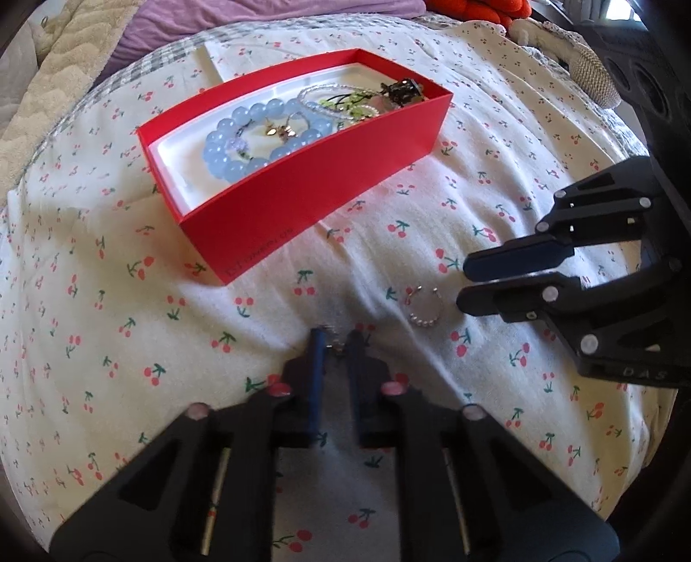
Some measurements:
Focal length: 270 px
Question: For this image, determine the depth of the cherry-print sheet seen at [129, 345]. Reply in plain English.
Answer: From the lens, the cherry-print sheet seen at [129, 345] is about 102 millimeters away.

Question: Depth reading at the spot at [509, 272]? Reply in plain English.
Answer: The depth at the spot at [509, 272] is 114 millimeters.

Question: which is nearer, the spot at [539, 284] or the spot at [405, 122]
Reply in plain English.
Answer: Of the spot at [539, 284] and the spot at [405, 122], the shallower in depth is the spot at [539, 284].

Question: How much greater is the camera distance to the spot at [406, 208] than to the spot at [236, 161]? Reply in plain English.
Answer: The additional distance from the camera to the spot at [406, 208], beyond the spot at [236, 161], is 31 millimeters.

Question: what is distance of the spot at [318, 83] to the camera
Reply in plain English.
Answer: Measured from the camera, the spot at [318, 83] is 154 millimeters away.

